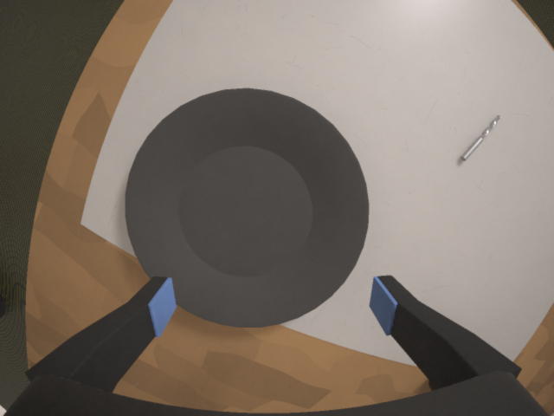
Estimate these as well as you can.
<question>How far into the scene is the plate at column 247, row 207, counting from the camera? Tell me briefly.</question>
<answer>It's 208 mm away.</answer>
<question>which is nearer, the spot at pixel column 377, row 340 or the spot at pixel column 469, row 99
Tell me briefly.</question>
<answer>The spot at pixel column 469, row 99 is closest.</answer>
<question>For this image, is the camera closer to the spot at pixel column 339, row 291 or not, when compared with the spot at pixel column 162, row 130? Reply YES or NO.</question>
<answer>NO.</answer>
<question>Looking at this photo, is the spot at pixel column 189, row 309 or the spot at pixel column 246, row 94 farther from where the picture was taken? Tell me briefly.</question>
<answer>The more distant is the spot at pixel column 189, row 309.</answer>
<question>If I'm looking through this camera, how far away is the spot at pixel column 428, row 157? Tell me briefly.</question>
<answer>Estimated at 206 mm.</answer>
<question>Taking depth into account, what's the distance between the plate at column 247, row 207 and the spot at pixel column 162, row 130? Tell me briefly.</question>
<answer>Estimated: 85 mm.</answer>
